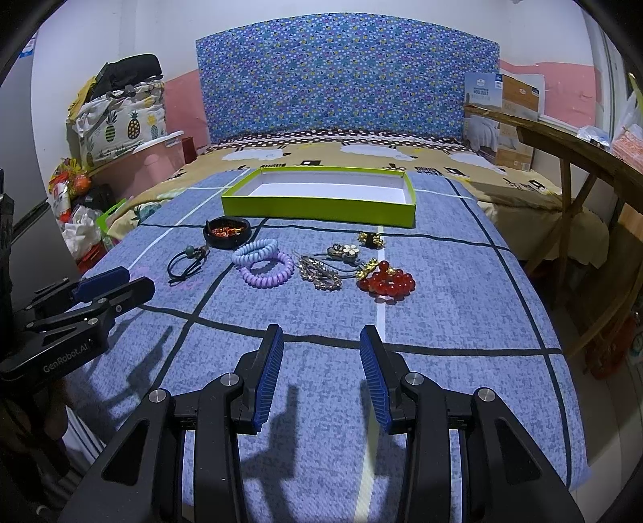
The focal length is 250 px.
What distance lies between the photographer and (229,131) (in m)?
1.378

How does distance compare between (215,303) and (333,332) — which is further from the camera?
(215,303)

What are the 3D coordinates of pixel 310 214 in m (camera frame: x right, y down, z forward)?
(-0.012, -0.074, 0.325)

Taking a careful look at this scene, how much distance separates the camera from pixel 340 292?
0.218 metres

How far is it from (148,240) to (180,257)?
10.2 centimetres

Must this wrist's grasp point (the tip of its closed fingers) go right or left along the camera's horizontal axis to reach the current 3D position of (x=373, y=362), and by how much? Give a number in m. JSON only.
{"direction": "right", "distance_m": 0.021}

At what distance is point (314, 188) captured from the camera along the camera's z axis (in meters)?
0.424

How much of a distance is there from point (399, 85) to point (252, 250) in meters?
1.468

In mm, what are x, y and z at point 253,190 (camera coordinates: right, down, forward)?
(-123, -150, 436)

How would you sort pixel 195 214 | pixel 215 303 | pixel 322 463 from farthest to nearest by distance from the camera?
pixel 195 214 > pixel 215 303 > pixel 322 463

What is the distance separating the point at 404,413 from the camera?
0.211 ft

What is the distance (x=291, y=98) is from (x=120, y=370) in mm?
1566

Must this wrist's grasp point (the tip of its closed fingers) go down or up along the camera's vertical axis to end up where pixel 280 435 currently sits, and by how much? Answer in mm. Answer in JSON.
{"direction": "down", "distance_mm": 61}

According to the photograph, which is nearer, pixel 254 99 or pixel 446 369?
pixel 446 369

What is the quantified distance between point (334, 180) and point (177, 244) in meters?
0.292

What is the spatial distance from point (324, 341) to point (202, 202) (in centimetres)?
37.5

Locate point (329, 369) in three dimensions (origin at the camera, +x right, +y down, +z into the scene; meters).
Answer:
(0.007, 0.067, 0.158)

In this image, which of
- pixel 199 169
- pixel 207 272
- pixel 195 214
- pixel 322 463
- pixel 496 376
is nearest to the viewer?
pixel 322 463

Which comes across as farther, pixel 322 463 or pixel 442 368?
pixel 442 368

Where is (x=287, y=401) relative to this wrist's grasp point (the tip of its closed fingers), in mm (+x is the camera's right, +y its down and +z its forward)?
(-21, 46, 11)

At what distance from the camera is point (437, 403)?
62 millimetres

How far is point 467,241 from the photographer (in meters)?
0.276

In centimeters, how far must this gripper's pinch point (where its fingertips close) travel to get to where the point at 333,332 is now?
5.5

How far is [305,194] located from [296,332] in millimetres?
282

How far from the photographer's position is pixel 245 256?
23.7 cm

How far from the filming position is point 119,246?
0.304 m

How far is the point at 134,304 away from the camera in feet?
0.453
